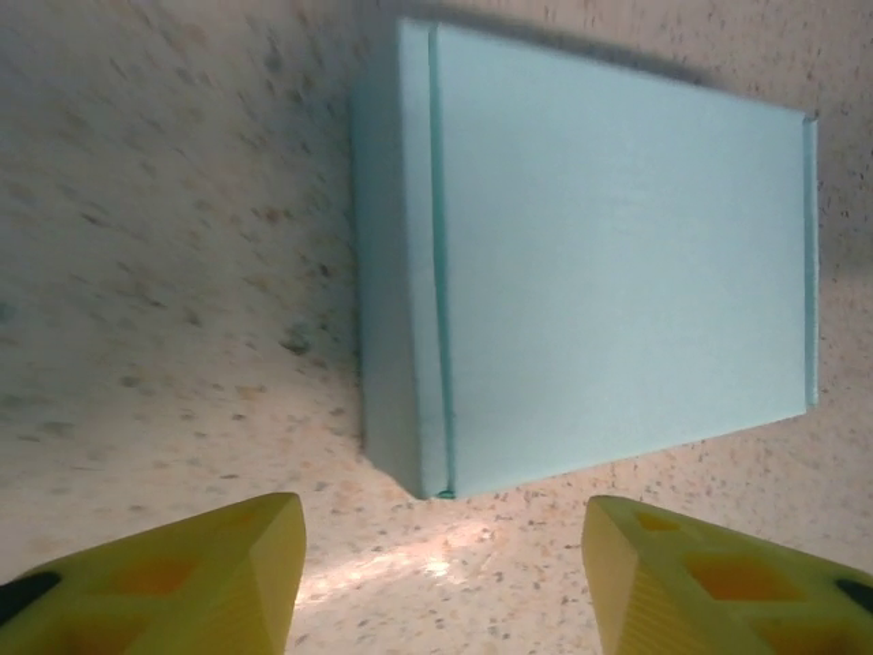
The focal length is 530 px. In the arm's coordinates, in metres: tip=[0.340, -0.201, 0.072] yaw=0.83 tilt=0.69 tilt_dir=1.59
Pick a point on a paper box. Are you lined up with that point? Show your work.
Paper box: pixel (614, 273)
Spot straight below the gripper: (332, 448)
Gap right in the image ≈ 0.061 m
Gap up in the image ≈ 0.048 m
Image right, in the arm's axes = (cos(yaw), sin(yaw)) = (cos(0.83), sin(0.83)) = (0.675, 0.738)
Image up, in the arm's axes = (-sin(yaw), cos(yaw)) = (-0.738, 0.675)
Move = gap right · image right + gap up · image up = 0.061 · (0.675, 0.738) + 0.048 · (-0.738, 0.675) = (0.006, 0.077) m
Goal = tip + move = (0.340, -0.201) + (0.006, 0.077) = (0.346, -0.124) m
Distance to move = √(0.006² + 0.077²) = 0.077 m
Lined up (within 0.02 m)? 0.077 ≥ 0.02, so no
